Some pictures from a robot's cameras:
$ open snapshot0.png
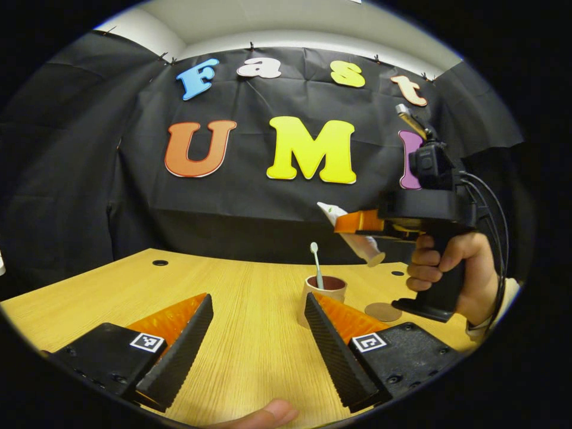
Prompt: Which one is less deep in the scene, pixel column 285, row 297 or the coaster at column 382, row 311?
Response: the coaster at column 382, row 311

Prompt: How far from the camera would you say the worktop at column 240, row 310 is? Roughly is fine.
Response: 0.31 m

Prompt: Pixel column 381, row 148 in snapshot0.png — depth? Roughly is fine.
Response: 0.71 m

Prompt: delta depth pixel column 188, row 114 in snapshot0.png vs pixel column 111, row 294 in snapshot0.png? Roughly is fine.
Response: 0.42 m

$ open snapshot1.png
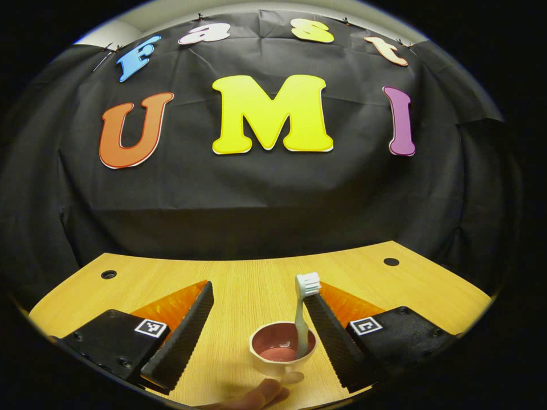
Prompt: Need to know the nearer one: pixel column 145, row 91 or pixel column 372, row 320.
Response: pixel column 372, row 320

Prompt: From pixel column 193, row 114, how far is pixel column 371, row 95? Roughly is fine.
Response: 0.60 m

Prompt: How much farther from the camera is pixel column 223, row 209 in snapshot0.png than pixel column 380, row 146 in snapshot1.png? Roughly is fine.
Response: 0.15 m

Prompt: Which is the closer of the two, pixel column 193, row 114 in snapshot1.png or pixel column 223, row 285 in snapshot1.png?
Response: pixel column 223, row 285 in snapshot1.png

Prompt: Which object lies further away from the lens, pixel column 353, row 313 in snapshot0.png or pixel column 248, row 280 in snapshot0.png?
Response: pixel column 248, row 280 in snapshot0.png

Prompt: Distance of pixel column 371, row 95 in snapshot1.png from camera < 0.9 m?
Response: yep

